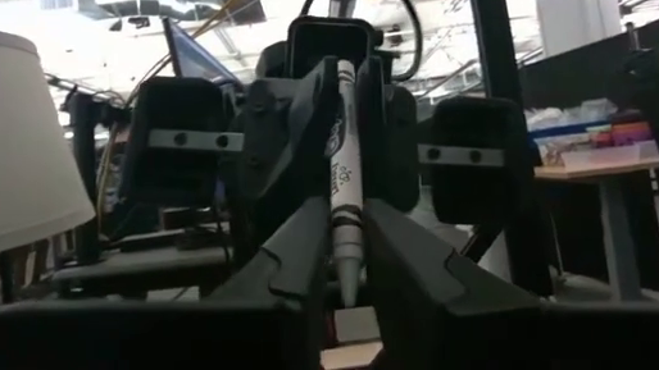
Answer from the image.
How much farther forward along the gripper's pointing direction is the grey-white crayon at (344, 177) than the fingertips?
7 millimeters.
